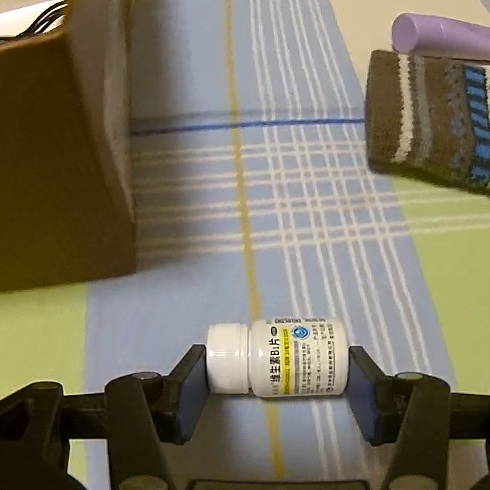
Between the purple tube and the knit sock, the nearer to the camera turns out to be the knit sock.
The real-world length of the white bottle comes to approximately 4 cm.
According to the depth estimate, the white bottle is 14 cm from the camera.
